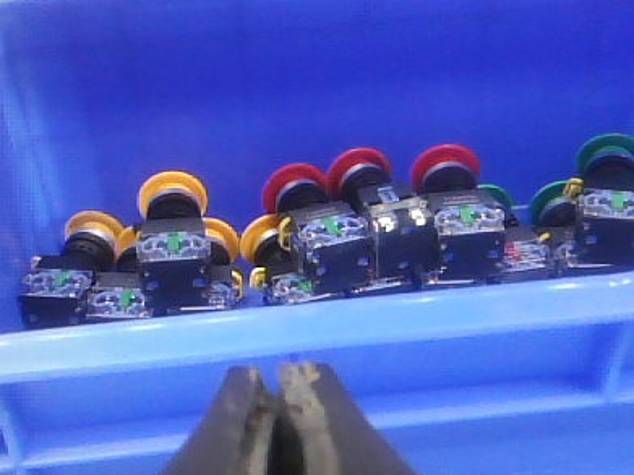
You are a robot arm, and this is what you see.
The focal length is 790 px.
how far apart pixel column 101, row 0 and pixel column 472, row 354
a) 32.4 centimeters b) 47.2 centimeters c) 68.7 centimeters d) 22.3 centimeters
a
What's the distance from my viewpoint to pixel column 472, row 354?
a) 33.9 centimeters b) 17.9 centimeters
b
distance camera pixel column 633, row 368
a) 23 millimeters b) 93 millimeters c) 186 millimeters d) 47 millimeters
c
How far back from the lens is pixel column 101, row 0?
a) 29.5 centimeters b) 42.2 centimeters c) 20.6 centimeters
b
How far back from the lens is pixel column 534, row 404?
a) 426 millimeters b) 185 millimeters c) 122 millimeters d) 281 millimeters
b
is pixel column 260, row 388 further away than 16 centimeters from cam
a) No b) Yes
a
